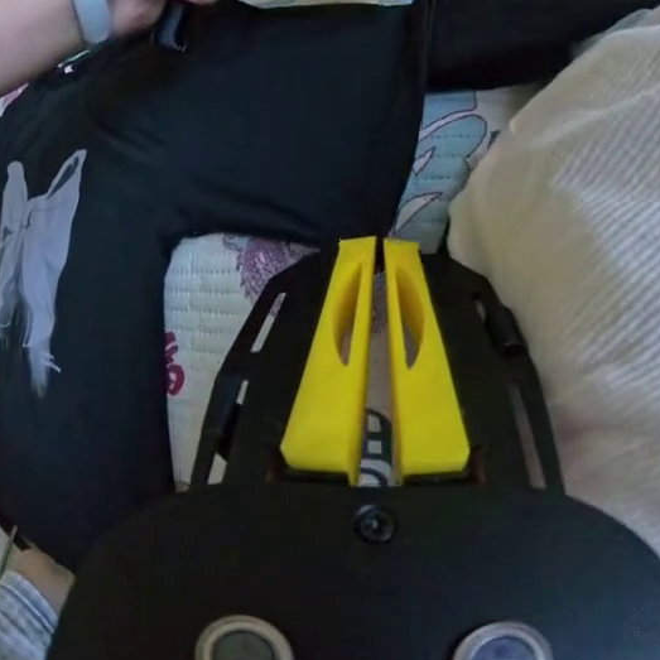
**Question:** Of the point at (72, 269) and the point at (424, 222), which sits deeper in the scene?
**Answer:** point at (72, 269)

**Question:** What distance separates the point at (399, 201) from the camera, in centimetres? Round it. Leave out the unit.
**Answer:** 18

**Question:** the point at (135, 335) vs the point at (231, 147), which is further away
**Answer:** point at (135, 335)

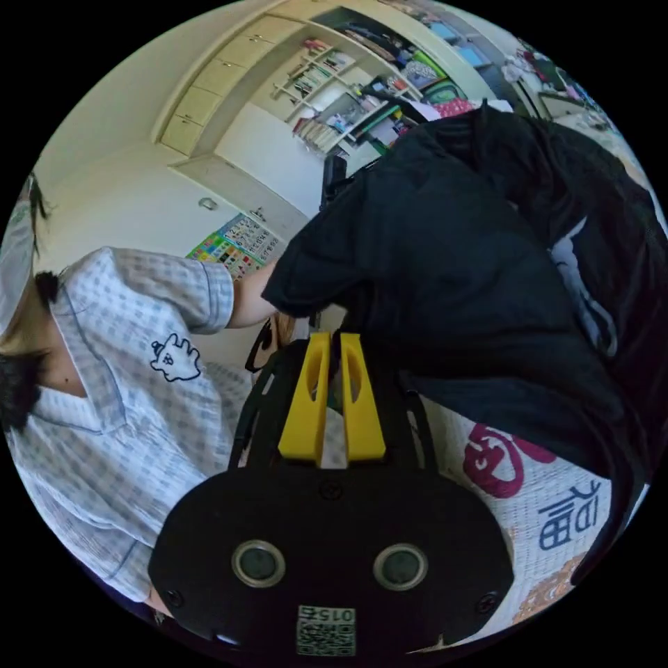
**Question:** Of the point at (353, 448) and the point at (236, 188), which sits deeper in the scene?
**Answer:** point at (236, 188)

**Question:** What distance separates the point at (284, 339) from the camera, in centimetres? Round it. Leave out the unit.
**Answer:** 90

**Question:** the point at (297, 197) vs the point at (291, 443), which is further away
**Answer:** point at (297, 197)

